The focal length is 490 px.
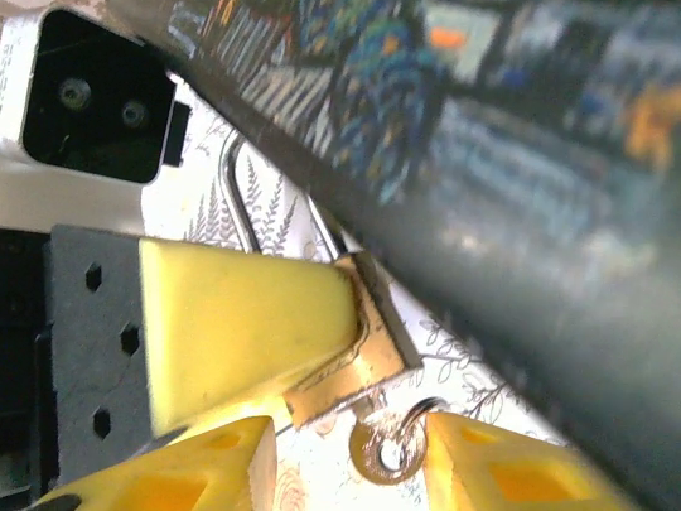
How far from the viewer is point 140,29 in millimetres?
144

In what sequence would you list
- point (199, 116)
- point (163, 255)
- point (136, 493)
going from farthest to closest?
point (199, 116) > point (163, 255) > point (136, 493)

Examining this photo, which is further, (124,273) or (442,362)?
(442,362)

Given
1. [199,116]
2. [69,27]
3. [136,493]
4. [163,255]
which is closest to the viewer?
[136,493]

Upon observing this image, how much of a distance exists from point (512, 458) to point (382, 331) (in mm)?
30

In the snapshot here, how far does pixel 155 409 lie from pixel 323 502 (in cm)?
11.1

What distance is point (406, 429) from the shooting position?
5.82 inches

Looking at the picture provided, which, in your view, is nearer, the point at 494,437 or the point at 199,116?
the point at 494,437

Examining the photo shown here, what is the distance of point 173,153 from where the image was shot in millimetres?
166

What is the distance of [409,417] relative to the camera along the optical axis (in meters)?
0.148

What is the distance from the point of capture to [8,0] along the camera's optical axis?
585 mm

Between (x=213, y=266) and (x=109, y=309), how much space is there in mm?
24

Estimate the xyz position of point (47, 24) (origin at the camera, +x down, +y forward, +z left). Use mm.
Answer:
(-57, 121, 73)

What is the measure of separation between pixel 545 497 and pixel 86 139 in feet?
0.451

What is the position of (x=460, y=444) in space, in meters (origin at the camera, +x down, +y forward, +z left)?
(0.029, 0.075, -0.018)

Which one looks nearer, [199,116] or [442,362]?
[442,362]

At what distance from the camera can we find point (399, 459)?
5.83 inches

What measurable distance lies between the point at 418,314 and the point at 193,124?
283 mm

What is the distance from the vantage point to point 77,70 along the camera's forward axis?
129mm

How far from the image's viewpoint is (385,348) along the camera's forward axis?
0.296ft

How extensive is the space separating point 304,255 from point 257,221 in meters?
0.053

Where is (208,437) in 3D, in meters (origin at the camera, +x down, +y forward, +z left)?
(0.029, 0.079, 0.021)

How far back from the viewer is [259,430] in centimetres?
8.1
